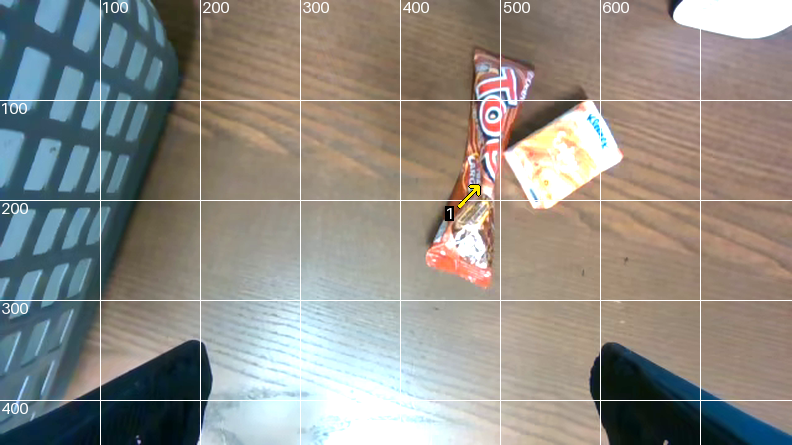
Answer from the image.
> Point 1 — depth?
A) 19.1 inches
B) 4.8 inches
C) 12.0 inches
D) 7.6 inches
C) 12.0 inches
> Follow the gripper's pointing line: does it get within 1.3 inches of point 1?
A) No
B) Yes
A) No
